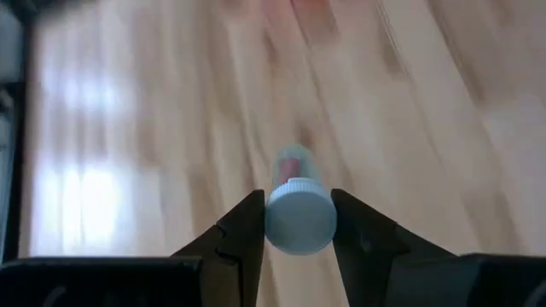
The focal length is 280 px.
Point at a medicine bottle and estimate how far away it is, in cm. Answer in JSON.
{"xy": [298, 209], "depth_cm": 9.3}
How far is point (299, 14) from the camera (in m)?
0.335
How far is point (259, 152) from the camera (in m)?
0.316
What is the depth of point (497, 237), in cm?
22.4
